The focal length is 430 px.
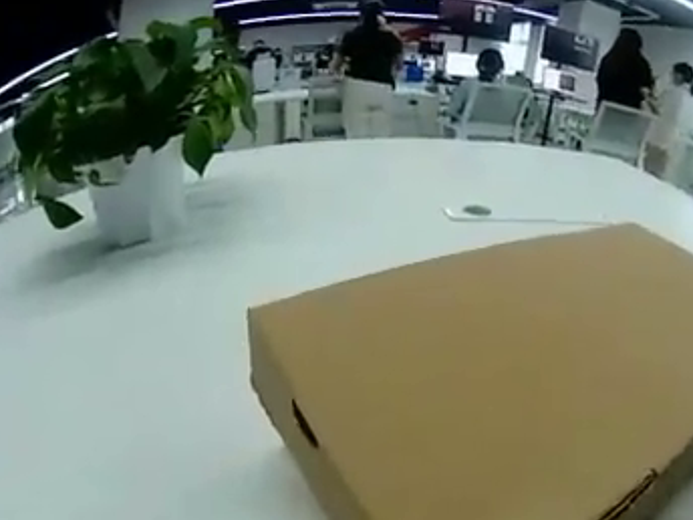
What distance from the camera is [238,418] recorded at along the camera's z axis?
25.1 centimetres

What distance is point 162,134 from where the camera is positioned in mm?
481

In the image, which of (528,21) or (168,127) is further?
(528,21)

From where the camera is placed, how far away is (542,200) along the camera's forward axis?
62.2 centimetres

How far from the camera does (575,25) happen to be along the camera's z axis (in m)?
4.36

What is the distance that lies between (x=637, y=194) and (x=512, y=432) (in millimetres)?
846

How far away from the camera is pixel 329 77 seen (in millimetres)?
2848

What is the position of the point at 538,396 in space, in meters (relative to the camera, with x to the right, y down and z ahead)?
(0.064, 0.045, 0.126)

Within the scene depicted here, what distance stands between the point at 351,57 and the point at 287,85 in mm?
2625

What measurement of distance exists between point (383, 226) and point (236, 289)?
19.8 cm

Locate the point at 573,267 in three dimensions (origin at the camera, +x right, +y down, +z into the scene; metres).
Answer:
(0.118, 0.000, 0.203)

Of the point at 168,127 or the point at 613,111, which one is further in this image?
the point at 613,111

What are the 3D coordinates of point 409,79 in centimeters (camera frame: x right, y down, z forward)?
(63.2, -231.4, 505.1)

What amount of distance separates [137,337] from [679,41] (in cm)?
579.5

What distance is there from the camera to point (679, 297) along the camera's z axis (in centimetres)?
17.7

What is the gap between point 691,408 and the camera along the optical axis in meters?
0.11

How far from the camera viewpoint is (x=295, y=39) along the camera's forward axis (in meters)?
5.59

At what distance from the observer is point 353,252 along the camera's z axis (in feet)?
1.48

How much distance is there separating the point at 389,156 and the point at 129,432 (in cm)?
74.7

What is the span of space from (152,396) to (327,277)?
0.639ft

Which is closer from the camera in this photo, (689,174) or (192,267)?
(192,267)

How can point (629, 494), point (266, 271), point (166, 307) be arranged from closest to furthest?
point (629, 494)
point (166, 307)
point (266, 271)

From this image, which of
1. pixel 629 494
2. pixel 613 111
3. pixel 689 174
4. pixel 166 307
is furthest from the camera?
pixel 689 174
